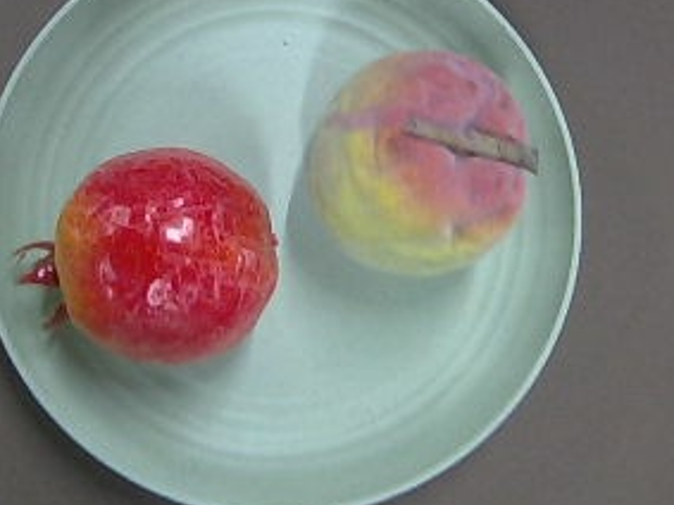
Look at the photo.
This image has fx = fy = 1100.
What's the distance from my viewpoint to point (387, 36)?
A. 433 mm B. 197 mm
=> A
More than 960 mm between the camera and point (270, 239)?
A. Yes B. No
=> B
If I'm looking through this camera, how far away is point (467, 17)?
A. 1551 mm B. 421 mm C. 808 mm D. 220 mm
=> B
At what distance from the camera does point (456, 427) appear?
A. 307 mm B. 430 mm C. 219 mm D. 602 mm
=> B
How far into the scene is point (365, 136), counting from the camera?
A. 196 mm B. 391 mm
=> B
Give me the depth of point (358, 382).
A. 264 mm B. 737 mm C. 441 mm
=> C
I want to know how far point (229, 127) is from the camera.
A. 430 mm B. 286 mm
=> A
